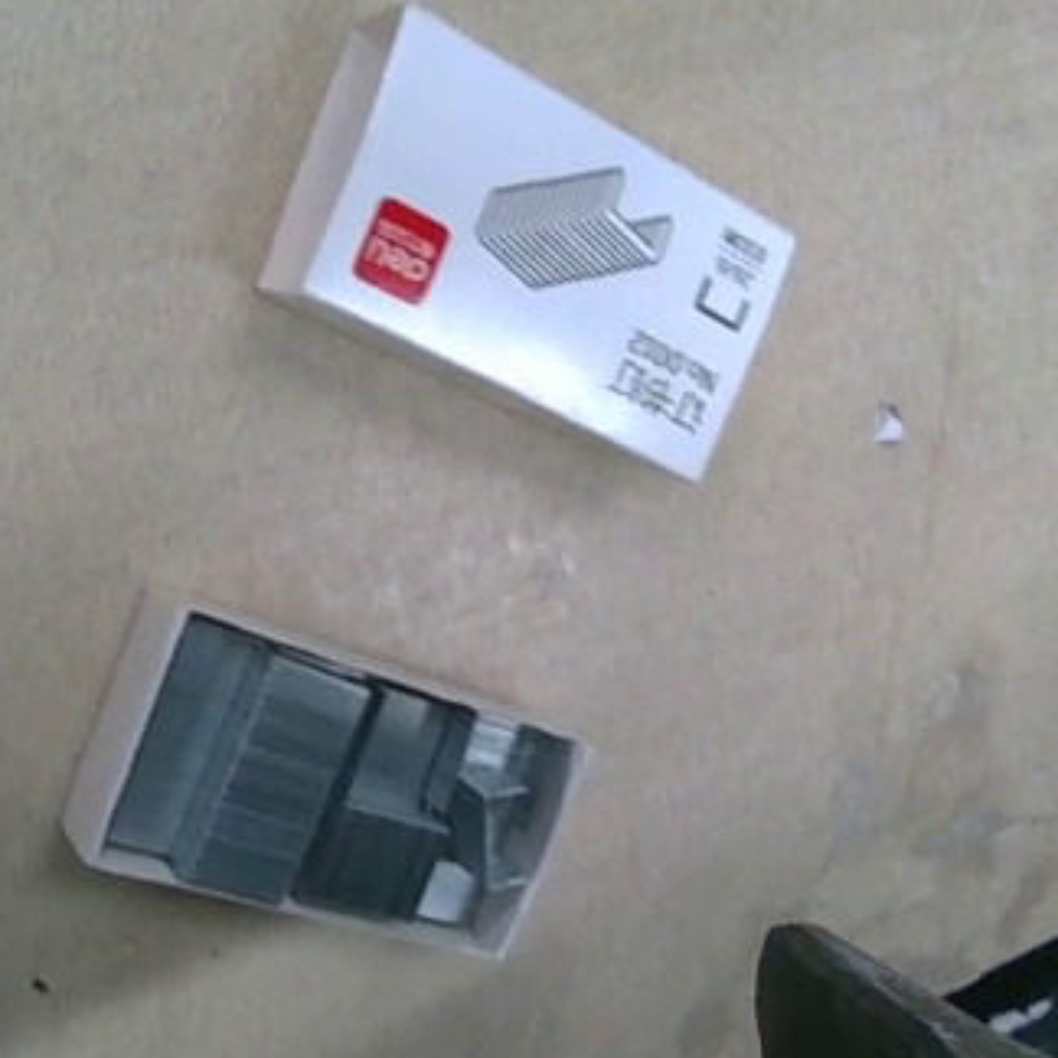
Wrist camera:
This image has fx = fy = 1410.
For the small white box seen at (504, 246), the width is 31 mm.
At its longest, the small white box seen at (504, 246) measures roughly 56 mm.
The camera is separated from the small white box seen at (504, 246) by 145 mm.
